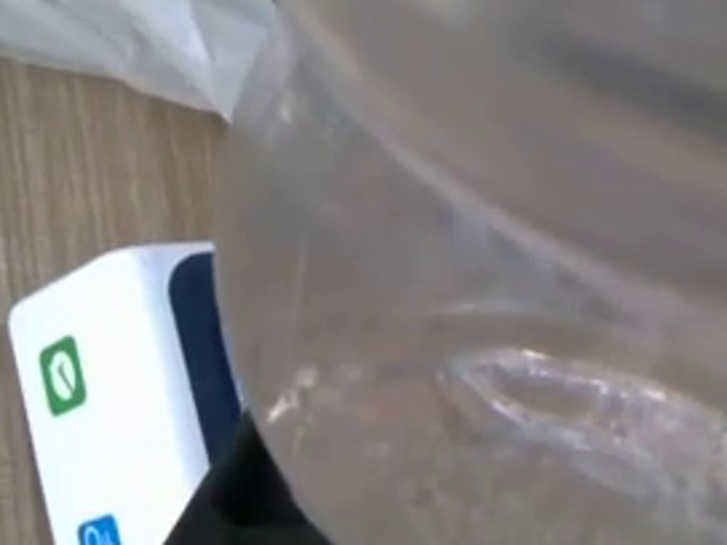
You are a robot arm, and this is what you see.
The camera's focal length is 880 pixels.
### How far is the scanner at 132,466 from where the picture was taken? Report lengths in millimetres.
It's about 220 mm away.

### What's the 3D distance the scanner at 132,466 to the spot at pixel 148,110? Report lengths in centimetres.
Around 14 cm.

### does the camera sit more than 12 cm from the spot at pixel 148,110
yes

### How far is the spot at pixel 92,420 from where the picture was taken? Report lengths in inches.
It's 9 in away.

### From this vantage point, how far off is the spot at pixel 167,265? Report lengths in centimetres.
The depth is 23 cm.

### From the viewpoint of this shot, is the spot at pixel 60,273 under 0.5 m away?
yes

